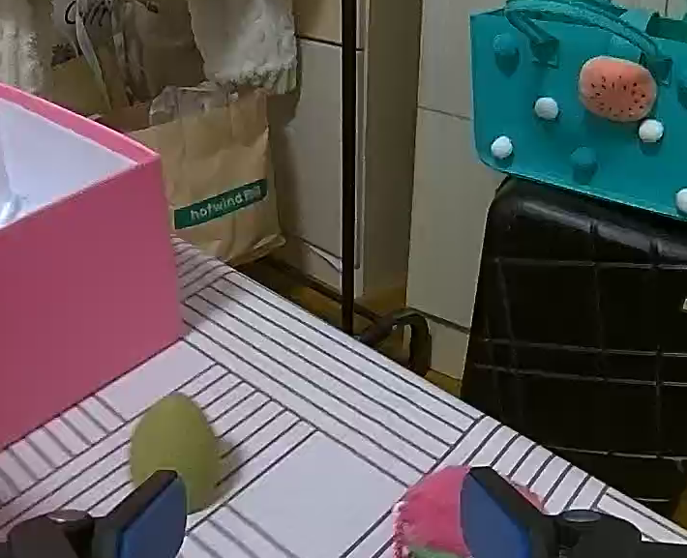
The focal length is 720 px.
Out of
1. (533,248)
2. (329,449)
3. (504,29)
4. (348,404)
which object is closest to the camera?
(329,449)

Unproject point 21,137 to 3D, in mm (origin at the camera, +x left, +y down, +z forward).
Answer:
(203, -92, 420)

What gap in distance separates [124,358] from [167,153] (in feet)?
2.705

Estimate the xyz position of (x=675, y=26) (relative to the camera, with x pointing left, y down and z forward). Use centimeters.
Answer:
(-38.4, -29.6, 73.7)

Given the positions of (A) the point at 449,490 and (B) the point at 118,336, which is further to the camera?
(B) the point at 118,336

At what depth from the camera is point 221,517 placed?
0.284 m

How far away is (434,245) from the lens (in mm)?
1154

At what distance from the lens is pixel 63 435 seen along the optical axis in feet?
1.039

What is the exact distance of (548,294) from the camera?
31.98 inches

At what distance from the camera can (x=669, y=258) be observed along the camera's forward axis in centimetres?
71.7

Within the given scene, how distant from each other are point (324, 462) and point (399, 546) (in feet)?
0.178

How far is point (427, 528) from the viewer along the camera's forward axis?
0.236 m

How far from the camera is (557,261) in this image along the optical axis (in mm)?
787

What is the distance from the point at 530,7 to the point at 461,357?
2.488 ft

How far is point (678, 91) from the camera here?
65.6cm

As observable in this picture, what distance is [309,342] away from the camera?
379mm

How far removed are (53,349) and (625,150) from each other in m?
0.621

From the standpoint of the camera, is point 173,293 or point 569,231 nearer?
point 173,293

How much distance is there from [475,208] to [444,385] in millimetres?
350

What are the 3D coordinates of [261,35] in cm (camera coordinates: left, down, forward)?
(13.9, -42.4, 120.0)

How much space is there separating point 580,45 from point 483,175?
365mm

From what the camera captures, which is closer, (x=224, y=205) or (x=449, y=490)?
(x=449, y=490)

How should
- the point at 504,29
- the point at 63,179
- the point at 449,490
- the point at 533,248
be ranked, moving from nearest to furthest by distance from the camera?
the point at 449,490
the point at 63,179
the point at 504,29
the point at 533,248
